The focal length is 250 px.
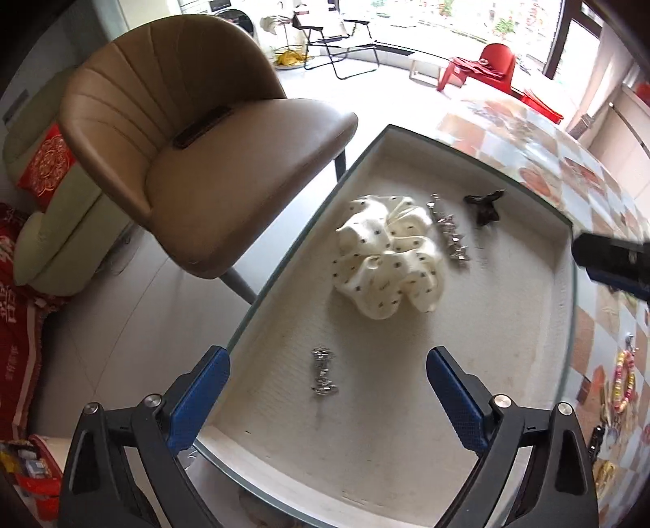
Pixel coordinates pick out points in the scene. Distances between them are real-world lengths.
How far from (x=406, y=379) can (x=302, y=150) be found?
42.2cm

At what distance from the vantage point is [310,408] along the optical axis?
0.470ft

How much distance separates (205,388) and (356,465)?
11.0 centimetres

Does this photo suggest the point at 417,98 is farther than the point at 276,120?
Yes

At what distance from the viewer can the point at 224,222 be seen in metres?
0.363

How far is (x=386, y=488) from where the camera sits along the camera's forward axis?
0.387 ft

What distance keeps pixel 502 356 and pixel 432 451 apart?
0.275 feet

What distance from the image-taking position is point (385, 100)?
1.231 metres

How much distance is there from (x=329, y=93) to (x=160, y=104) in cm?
121.9

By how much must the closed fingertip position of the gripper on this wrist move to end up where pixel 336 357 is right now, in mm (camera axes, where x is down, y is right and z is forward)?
(16, 6, 24)

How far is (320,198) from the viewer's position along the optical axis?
35.86 inches

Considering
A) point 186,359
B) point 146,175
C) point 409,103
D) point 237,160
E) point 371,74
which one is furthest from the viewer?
point 371,74

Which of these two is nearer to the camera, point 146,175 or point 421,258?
point 421,258

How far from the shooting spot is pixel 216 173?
0.409 meters

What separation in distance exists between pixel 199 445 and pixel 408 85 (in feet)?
6.605

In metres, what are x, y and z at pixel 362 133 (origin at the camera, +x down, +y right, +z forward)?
(-0.716, 0.173, 1.093)

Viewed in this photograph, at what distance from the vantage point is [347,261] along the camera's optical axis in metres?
0.155

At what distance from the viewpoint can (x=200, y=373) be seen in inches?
3.23

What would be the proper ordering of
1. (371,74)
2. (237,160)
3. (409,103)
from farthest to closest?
(371,74) > (409,103) > (237,160)

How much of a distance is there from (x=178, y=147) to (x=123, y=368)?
0.850 m

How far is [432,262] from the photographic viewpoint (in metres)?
0.143

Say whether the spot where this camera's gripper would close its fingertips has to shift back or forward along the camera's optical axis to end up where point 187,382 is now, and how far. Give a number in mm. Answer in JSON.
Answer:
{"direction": "back", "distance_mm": 54}

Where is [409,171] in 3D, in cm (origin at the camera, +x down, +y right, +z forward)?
(-10.0, 7.7, 21.3)

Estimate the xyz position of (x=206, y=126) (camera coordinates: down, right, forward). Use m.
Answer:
(-0.370, -0.297, 0.479)

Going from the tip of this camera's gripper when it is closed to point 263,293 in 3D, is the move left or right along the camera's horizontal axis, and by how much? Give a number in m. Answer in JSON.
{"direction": "left", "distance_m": 0.037}

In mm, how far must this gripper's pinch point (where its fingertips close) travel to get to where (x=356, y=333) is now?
35

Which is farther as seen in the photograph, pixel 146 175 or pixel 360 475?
pixel 146 175
